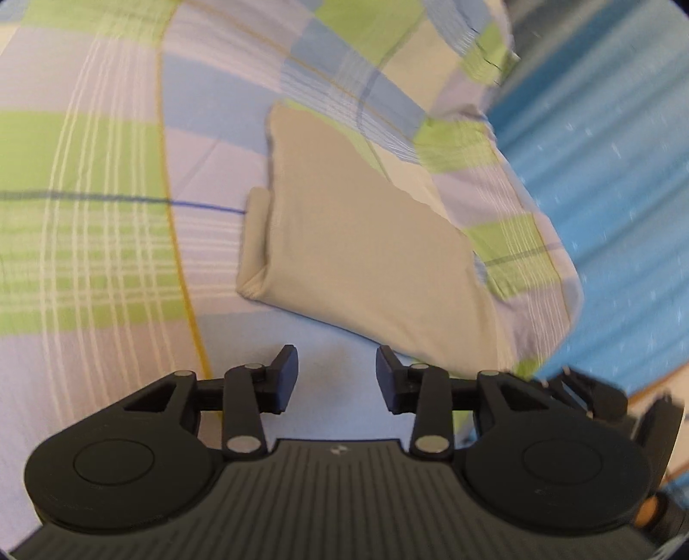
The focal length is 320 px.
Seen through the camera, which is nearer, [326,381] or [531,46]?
[326,381]

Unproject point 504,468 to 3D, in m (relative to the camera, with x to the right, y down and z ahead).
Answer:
(0.032, 0.037, 0.048)

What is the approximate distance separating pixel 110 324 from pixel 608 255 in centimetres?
89.0

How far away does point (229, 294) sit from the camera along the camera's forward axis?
173 millimetres

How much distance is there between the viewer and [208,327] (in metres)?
0.15

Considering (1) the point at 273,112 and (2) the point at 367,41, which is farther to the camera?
(2) the point at 367,41

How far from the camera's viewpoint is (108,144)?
0.15 m

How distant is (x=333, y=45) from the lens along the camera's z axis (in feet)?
1.30

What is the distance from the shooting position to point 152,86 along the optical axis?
0.673ft

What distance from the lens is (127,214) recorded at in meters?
0.15

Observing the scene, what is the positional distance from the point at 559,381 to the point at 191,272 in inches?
12.55

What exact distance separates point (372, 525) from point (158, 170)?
21.0 cm

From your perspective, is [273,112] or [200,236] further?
[273,112]

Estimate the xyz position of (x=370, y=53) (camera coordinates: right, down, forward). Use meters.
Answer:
(0.052, -0.366, 0.443)

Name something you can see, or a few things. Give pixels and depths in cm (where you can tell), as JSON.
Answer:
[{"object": "blue floor", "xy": [611, 181]}, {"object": "beige garment", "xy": [357, 241], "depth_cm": 28.2}, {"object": "checked bedsheet", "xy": [107, 181], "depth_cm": 14.5}]

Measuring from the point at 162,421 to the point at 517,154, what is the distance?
0.90 meters

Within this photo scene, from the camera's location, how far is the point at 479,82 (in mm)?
586

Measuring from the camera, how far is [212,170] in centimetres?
21.2
